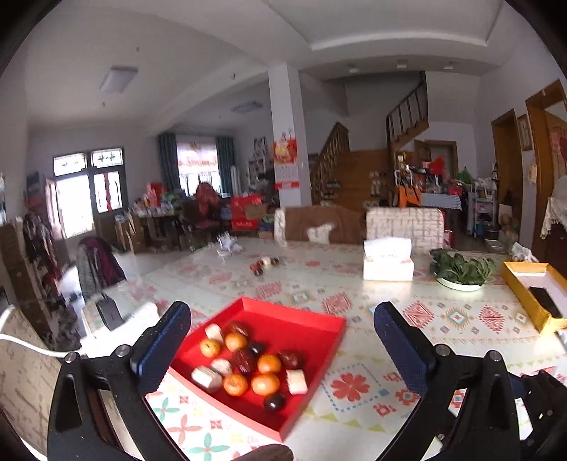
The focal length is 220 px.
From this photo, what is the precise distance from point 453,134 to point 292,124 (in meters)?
3.69

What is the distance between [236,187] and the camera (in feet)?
23.49

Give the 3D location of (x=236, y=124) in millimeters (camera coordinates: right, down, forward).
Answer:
(-1550, -3828, 6483)

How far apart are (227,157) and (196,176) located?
1.48 meters

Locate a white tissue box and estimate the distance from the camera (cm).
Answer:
(388,264), 51.5 cm

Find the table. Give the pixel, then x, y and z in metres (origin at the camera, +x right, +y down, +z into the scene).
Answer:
(354, 294), at (0.173, 0.134, 0.491)

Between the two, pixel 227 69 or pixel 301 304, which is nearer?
pixel 301 304

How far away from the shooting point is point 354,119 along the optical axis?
15.323ft

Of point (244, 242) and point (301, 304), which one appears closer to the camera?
point (301, 304)

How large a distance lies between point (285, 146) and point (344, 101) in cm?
323.9

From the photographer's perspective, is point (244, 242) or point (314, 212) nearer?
point (244, 242)

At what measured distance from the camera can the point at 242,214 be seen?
3.05m

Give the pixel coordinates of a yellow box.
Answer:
[529,297]

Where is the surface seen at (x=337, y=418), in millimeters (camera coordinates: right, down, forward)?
(68, 220, 195)

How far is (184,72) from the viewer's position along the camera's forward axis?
2605 mm

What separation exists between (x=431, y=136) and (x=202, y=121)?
20.402 feet

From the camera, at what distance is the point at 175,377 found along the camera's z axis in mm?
261

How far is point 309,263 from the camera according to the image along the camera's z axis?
28.11 inches

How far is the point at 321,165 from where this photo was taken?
12.538ft

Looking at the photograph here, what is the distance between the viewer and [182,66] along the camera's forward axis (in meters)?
2.37

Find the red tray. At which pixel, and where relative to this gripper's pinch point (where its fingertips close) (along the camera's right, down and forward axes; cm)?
(321, 321), offset (7.0, 11.5, 24.3)
